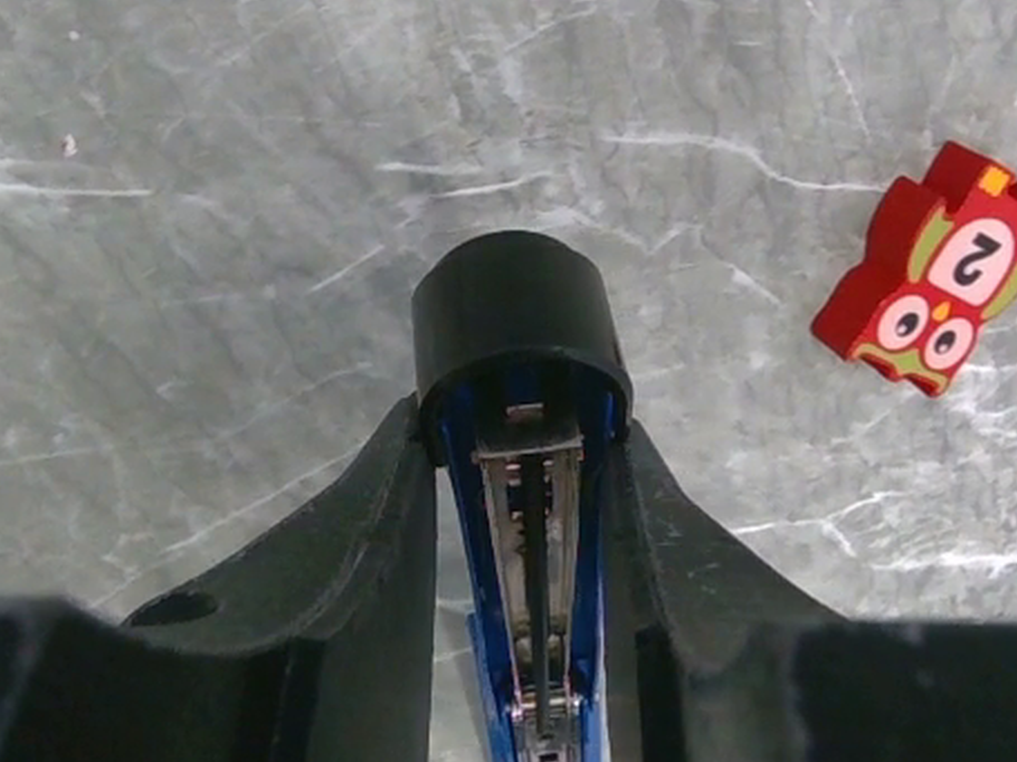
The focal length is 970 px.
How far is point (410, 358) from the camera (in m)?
0.246
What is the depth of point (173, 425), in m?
0.230
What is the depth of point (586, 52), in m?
0.226
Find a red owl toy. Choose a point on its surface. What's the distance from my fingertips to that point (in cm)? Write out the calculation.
Where the fingertips would meet: pixel (530, 416), depth ≈ 14.9 cm
Red owl toy: pixel (944, 273), depth ≈ 28.0 cm
Forward = object depth - fingertip depth = 28.0 - 14.9 = 13.1 cm
Right of the fingertips ≈ 11.5 cm
Down from the fingertips ≈ -2.6 cm
Straight-line distance = sqrt(forward^2 + right^2 + down^2) = sqrt(13.1^2 + 11.5^2 + (-2.6)^2) = 17.6 cm
